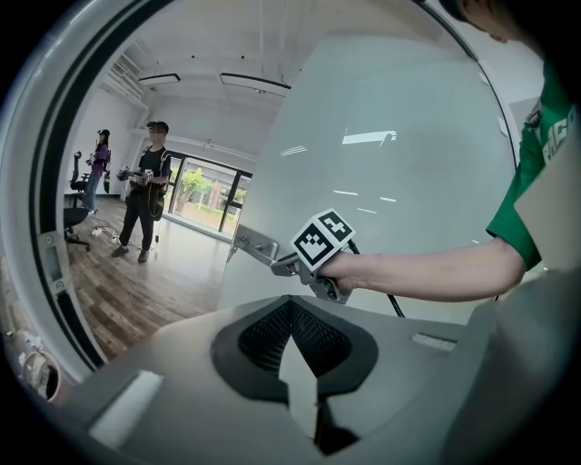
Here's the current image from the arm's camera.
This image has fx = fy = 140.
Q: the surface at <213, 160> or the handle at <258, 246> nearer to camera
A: Closer: the handle at <258, 246>
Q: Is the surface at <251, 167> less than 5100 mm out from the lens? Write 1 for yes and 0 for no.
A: 1
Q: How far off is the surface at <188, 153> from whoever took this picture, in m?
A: Its depth is about 2.756 m.
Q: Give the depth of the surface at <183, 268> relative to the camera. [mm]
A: Roughly 1579 mm from the viewpoint.
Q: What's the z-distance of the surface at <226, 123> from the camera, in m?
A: The depth is 2.609 m.
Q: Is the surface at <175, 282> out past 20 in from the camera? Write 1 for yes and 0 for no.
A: 1
